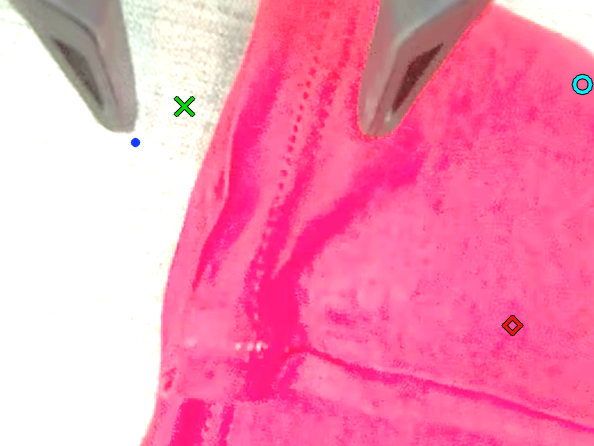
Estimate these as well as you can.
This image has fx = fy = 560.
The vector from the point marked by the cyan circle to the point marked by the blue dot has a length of 100 millimetres.
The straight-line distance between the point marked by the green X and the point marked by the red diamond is 83 millimetres.
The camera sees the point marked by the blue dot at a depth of 118 millimetres.
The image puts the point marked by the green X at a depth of 119 millimetres.
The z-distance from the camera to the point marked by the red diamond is 121 millimetres.
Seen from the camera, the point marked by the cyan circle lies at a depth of 126 millimetres.
